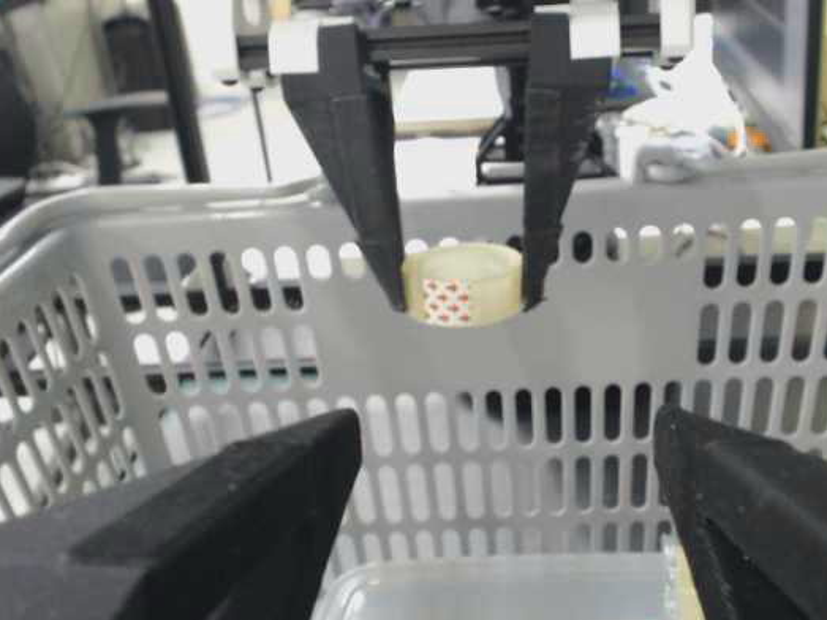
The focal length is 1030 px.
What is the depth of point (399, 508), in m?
0.437
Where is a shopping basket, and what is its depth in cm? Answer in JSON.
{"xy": [778, 207], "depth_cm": 36.9}
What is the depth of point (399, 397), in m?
0.405
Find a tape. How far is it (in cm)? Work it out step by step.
Position in the image: (464, 299)
Edges: (405, 283), (521, 283)
Size in pixels = 521 - 405 = 116 px
Physical size ≈ 3.1 cm
Depth = focal length · physical size / size in pixels = 1030 · 3.1 / 116 = 27.5 cm
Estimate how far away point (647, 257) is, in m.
0.376
